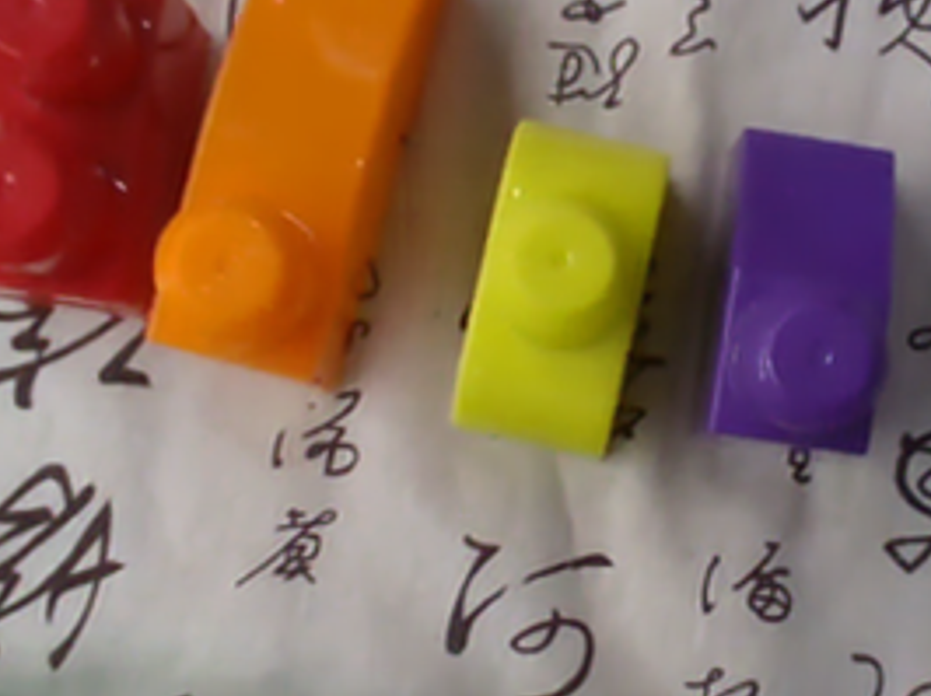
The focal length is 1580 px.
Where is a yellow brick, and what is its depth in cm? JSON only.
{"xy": [586, 183], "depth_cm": 29.2}
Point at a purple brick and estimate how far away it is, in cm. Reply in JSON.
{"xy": [813, 218], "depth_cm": 30.4}
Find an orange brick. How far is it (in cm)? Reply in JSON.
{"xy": [274, 229], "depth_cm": 27.5}
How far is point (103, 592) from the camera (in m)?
0.324
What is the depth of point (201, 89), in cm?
32.1
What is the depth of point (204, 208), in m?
0.275
